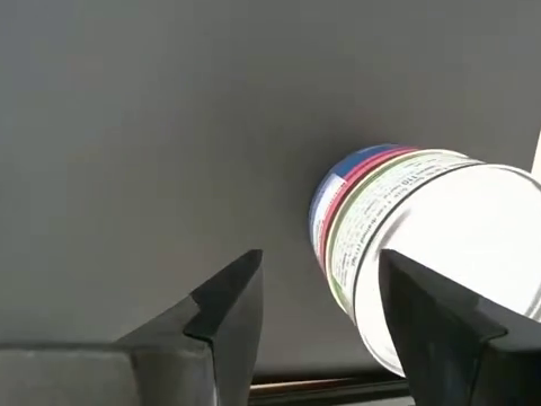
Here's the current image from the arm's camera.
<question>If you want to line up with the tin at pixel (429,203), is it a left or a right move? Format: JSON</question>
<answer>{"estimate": "right"}</answer>
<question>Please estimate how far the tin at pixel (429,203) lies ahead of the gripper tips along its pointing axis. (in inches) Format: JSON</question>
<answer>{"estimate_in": 0.7}</answer>
